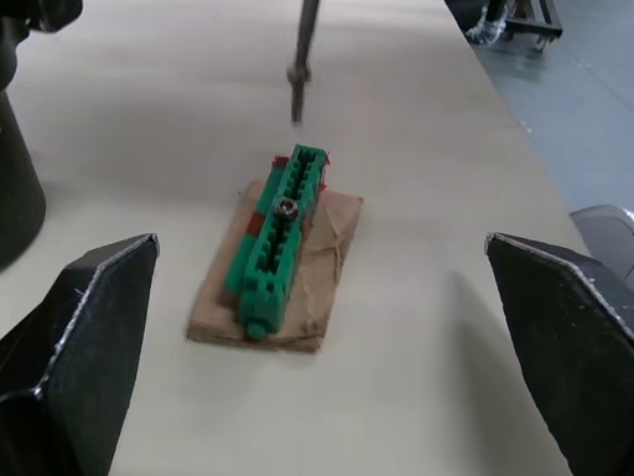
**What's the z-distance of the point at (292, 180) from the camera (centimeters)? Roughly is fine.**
approximately 12cm

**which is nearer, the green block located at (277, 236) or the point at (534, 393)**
the point at (534, 393)

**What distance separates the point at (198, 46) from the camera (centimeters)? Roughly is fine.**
approximately 19cm

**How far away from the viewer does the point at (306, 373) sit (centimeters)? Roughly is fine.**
approximately 10cm

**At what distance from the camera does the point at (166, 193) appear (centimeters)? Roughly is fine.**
approximately 13cm

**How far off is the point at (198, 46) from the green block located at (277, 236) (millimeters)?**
approximately 115mm

